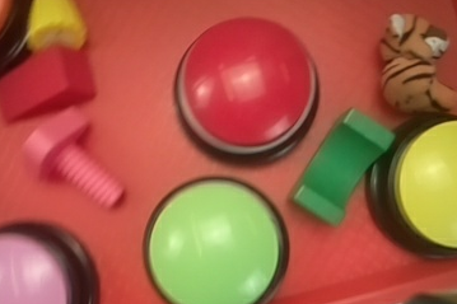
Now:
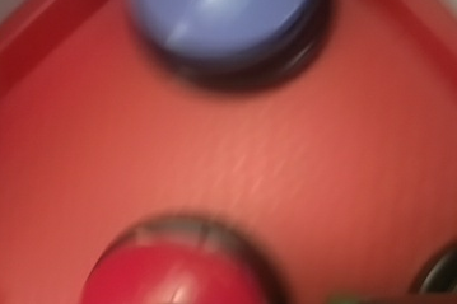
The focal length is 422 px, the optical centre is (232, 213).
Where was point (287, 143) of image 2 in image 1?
[353, 17]
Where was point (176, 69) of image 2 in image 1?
out of view
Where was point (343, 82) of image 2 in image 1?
out of view
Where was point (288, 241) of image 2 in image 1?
[329, 77]
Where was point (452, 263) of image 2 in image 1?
[423, 122]
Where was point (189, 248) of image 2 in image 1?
[283, 36]
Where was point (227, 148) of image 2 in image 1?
[315, 3]
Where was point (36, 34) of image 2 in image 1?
out of view
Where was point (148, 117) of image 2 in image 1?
out of view
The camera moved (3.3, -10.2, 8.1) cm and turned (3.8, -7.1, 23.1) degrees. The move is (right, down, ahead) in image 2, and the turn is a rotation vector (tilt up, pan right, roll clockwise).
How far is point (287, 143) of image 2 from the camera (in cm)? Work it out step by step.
Match in image 1: (353, 17)
Lens distortion: small
Corrected for the turn = (353, 17) rotated by (-3.8, 7.1, -23.1) degrees = (323, 2)
Parallax in y = 2 - 143 = -141 px
Pixels from centre = 2 - 213 = -211 px
Depth = (focal length × move down - pixels from centre × move ahead) / parallax = (422 × (-10.2) - (-211) × 8.1) / (-141) = (-4304.4 - (-1709.1)) / (-141) = -2595.3 / (-141) = 18.4 cm
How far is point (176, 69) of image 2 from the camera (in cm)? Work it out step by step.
Match in image 1: out of view, so can't triangulate
Depth ≈ 17.4 cm
